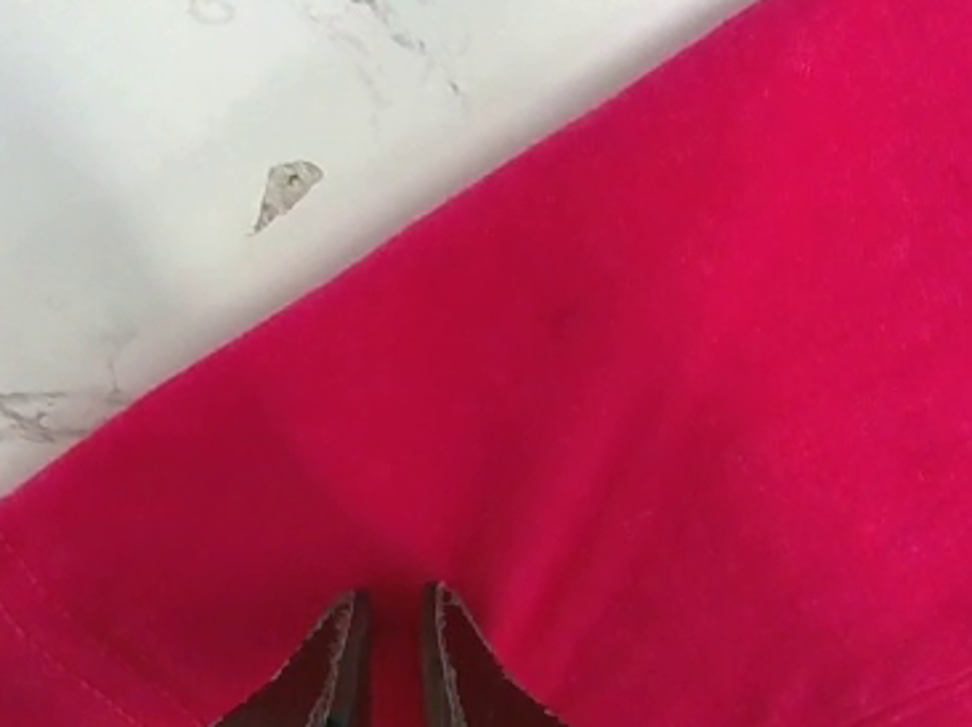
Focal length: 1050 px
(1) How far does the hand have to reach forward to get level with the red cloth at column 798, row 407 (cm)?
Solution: 1.9
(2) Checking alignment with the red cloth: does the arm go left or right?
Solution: right
